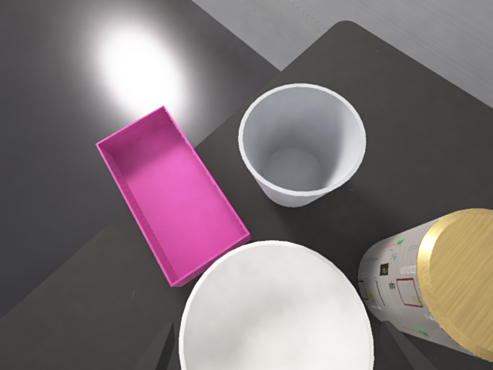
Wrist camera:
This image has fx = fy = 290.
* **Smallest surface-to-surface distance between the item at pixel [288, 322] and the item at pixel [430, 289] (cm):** 1.1
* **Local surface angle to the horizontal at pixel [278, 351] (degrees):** 0
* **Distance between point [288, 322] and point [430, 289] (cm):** 12.5
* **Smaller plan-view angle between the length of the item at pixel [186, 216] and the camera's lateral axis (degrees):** 57
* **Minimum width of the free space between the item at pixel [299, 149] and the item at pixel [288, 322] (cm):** 3.1
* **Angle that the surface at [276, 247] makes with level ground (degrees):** 69
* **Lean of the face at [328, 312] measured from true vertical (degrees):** 47
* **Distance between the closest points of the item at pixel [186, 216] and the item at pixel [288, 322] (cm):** 0.8
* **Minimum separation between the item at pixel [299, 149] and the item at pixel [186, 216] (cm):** 3.0
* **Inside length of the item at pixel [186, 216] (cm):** 14.9
